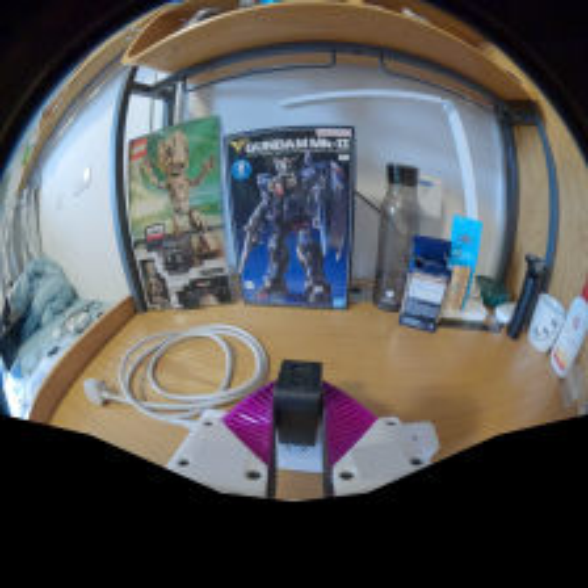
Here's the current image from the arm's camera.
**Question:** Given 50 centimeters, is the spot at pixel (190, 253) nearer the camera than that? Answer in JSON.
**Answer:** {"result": true}

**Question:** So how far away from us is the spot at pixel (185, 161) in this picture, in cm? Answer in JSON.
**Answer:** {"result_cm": 31.7}

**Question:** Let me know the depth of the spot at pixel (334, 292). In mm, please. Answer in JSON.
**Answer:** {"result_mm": 387}

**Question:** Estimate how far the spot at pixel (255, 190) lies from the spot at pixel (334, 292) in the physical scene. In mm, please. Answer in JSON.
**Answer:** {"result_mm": 210}

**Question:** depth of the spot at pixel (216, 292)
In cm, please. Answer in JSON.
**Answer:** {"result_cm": 41.9}

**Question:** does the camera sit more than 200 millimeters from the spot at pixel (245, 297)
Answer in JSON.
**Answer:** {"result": true}

